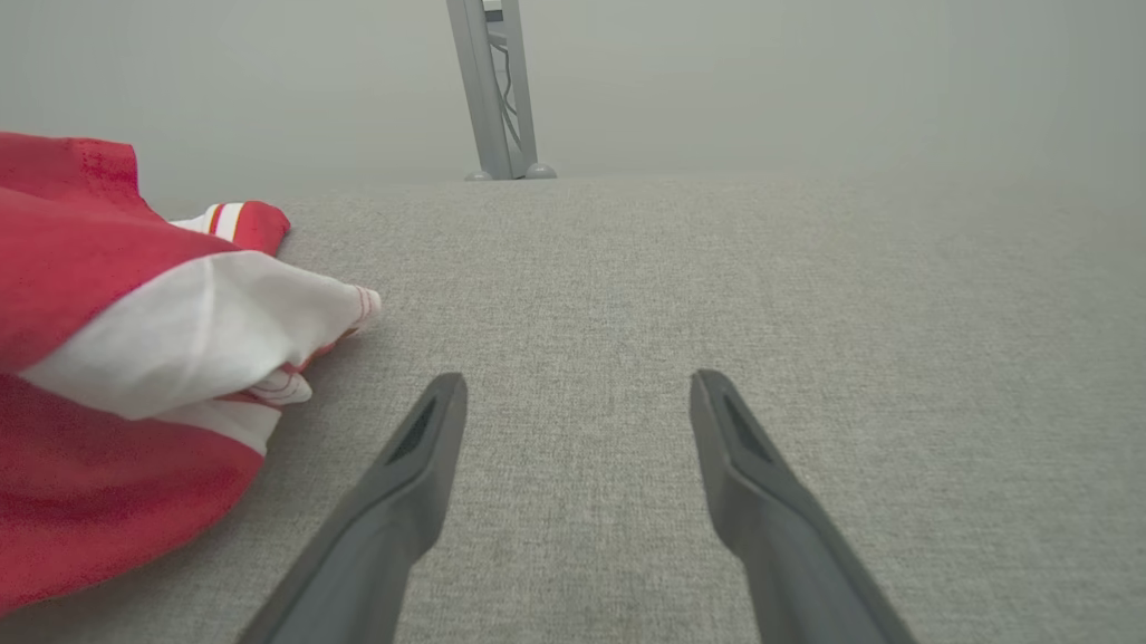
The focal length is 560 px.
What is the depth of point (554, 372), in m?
0.208
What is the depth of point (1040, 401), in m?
0.184
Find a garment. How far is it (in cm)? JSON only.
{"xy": [25, 230], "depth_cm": 10.4}
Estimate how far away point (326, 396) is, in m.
0.202
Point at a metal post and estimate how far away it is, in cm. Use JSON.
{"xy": [481, 38], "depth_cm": 57.7}
